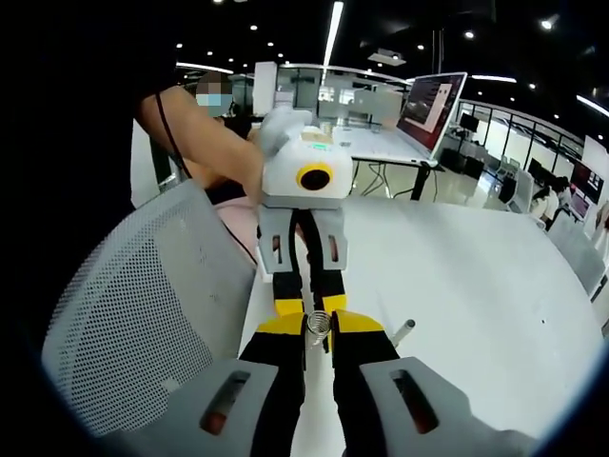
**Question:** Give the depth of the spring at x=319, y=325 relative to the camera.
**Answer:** 116 millimetres

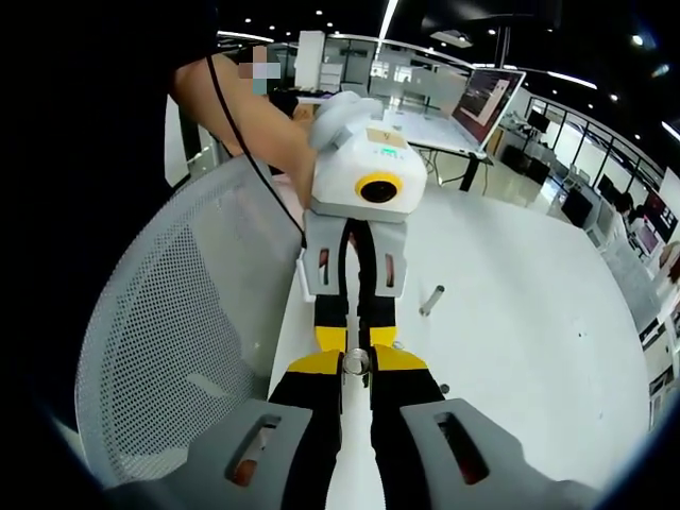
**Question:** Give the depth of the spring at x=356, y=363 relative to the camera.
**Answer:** 117 millimetres

